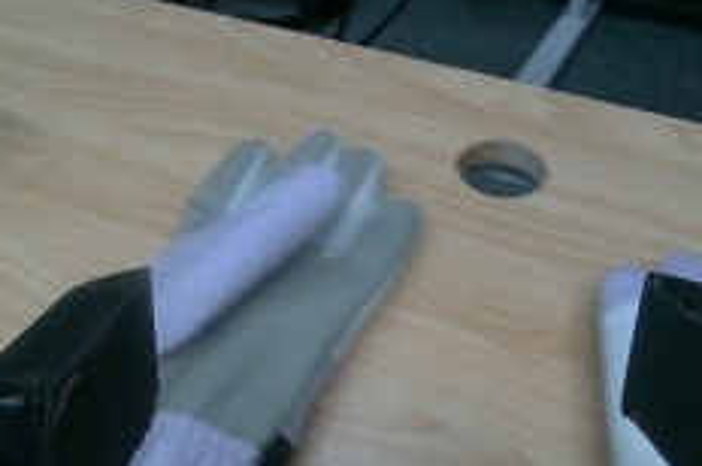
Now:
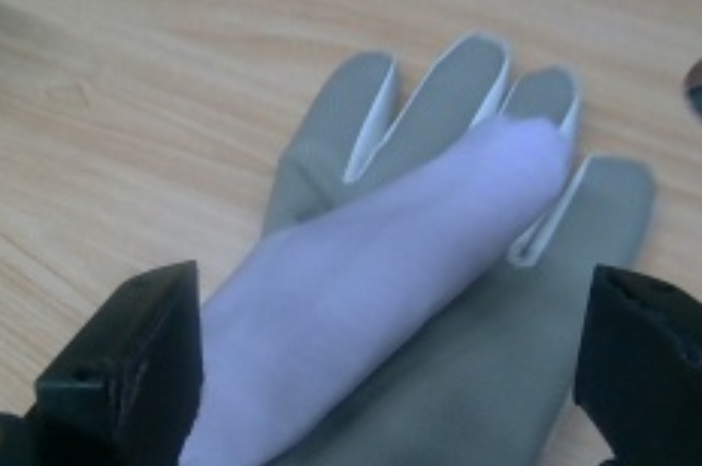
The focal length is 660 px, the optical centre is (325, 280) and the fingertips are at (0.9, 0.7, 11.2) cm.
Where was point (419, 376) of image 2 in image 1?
[258, 314]
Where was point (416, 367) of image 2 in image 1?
[258, 308]
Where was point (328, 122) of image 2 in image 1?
[220, 180]
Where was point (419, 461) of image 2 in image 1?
[253, 357]
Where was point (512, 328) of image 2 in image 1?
[319, 289]
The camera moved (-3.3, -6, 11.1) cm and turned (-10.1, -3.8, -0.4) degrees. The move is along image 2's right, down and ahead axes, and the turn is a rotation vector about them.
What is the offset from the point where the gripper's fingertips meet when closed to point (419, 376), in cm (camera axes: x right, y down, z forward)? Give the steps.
Same point in image 1: (258, 314)
Lens distortion: small
Corrected for the turn = (258, 314) rotated by (10.1, 3.8, 0.4) degrees = (302, 197)
Parallax in y = 197 - 376 = -179 px
Pixels from centre = 197 - 280 = -83 px
Depth = (focal length · move down - pixels from centre · move ahead) / parallax = (660 · (-6) - (-83) · 11.1) / (-179) = (-3960 - (-921.3)) / (-179) = -3038.7 / (-179) = 17.0 cm
Right of the camera = (x - centre x) · depth / focal length = (419 - 325) · 17.0 / 660 = 2.4 cm
Down from the camera = (y - centre y) · depth / focal length = (376 - 280) · 17.0 / 660 = 2.5 cm
From the fingertips = (right, down, depth) - fingertips = (2.4, 2.5, 17.0) - (0.9, 0.7, 11.2) = (1.5, 1.8, 5.8) cm
If I closed now, would that point be between the fingertips? no
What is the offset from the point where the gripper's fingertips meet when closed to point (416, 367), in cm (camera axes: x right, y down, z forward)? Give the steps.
Same point in image 1: (258, 308)
Lens distortion: small
Corrected for the turn = (258, 308) rotated by (10.1, 3.8, 0.4) degrees = (302, 191)
Parallax in y = 191 - 367 = -176 px
Pixels from centre = 191 - 280 = -89 px
Depth = (focal length · move down - pixels from centre · move ahead) / parallax = (660 · (-6) - (-89) · 11.1) / (-176) = (-3960 - (-987.9)) / (-176) = -2972.1 / (-176) = 16.9 cm
Right of the camera = (x - centre x) · depth / focal length = (416 - 325) · 16.9 / 660 = 2.3 cm
Down from the camera = (y - centre y) · depth / focal length = (367 - 280) · 16.9 / 660 = 2.2 cm
From the fingertips = (right, down, depth) - fingertips = (2.3, 2.2, 16.9) - (0.9, 0.7, 11.2) = (1.4, 1.5, 5.7) cm
If I closed now, would that point be between the fingertips? no
